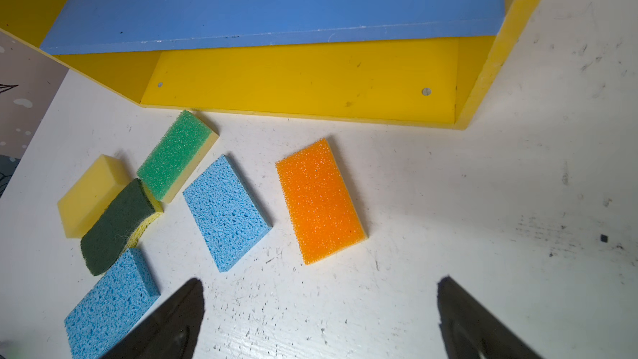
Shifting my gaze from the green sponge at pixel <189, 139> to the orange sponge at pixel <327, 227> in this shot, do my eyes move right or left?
right

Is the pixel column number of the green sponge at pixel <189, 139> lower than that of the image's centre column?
yes

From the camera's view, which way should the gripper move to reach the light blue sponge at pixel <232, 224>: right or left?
left

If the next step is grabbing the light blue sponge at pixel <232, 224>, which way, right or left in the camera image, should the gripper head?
left

